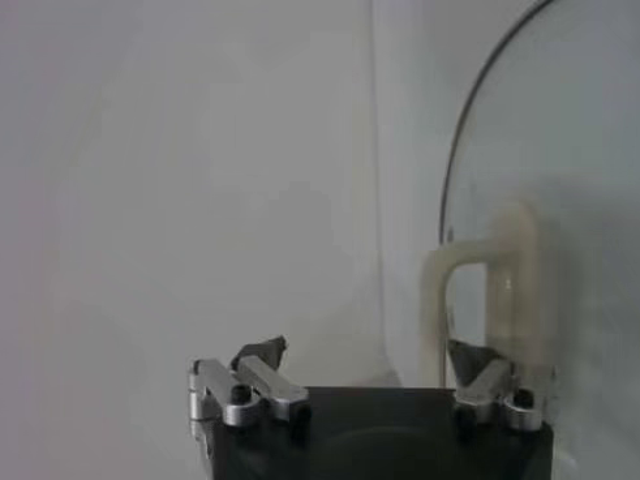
Operator: what depth is the surface at column 323, row 114 at
Robot: 49.6cm
Operator: What depth does the camera see the surface at column 493, row 414 at?
Robot: 14.3cm
Operator: Depth of the surface at column 55, row 68 from the viewer?
Robot: 45.8cm
Operator: Could you estimate how much farther the surface at column 376, row 204 is from the camera than the surface at column 458, row 145?
Robot: 24.9cm
Operator: How far off is the surface at column 166, row 206 from whoever took this picture?
Robot: 51.0cm
Operator: Please tell me the depth of the surface at column 353, row 291 as seen from the camera.
Robot: 56.5cm
